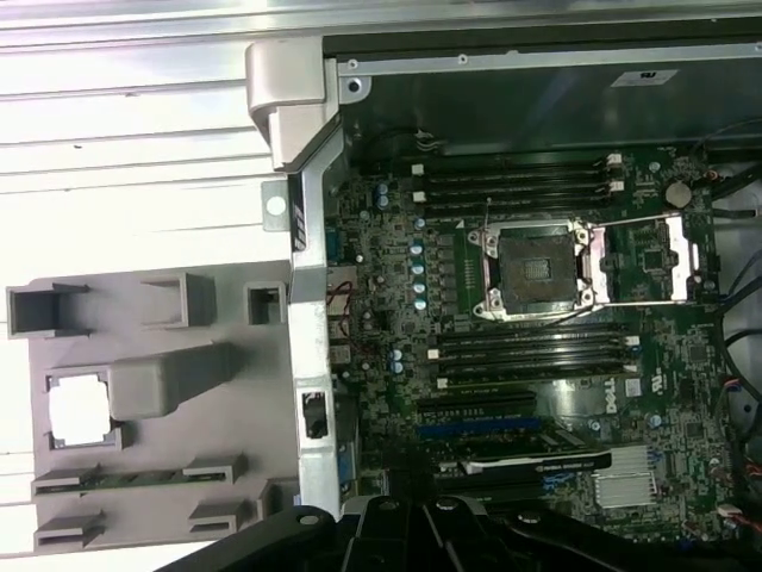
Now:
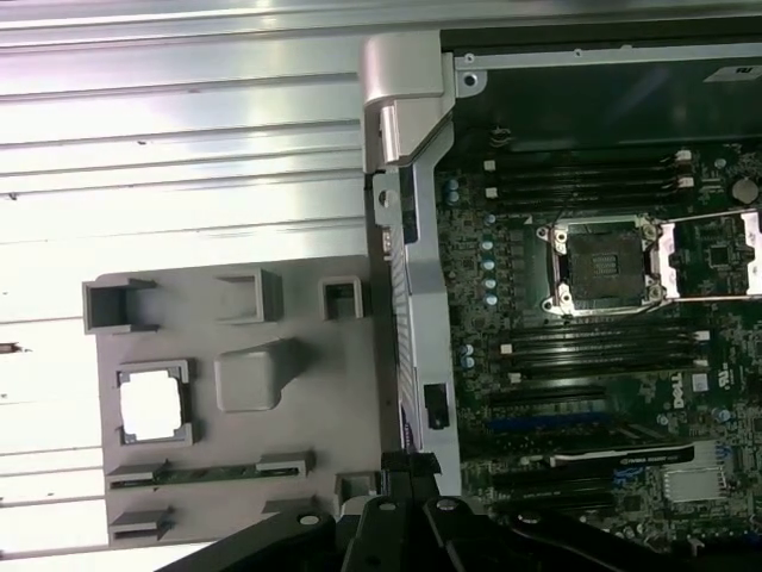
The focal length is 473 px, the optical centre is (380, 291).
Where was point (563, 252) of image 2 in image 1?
[494, 256]
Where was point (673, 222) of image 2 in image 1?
[603, 226]
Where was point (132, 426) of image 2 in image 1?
[61, 431]
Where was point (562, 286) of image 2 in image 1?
[493, 291]
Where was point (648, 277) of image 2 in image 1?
[580, 281]
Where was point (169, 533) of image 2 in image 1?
[99, 538]
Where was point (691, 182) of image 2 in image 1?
[621, 186]
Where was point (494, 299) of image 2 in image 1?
[423, 304]
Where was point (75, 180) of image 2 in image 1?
[8, 184]
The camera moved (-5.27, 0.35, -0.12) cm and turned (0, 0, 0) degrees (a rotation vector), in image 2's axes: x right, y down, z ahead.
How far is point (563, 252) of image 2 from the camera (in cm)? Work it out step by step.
In image 1: (494, 256)
Lens distortion: small
Corrected for the turn = (494, 256) rotated by (0, 0, 0) degrees = (494, 256)
Shift in x = 494 - 563 = -69 px
Pixels from centre = 494 - 380 = 114 px
Depth = (focal length × move right - pixels from centre × move ahead) / shift = (473 × (-5.27) - 114 × (-0.12)) / (-69) = (-2492.71 - (-13.68)) / (-69) = -2479.03 / (-69) = 35.9 cm
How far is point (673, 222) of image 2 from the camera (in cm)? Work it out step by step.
In image 1: (603, 226)
Lens distortion: small
Corrected for the turn = (603, 226) rotated by (0, 0, 0) degrees = (603, 226)
Shift in x = 603 - 673 = -70 px
Pixels from centre = 603 - 380 = 223 px
Depth = (focal length × move right - pixels from centre × move ahead) / shift = (473 × (-5.27) - 223 × (-0.12)) / (-70) = (-2492.71 - (-26.76)) / (-70) = -2465.95 / (-70) = 35.2 cm
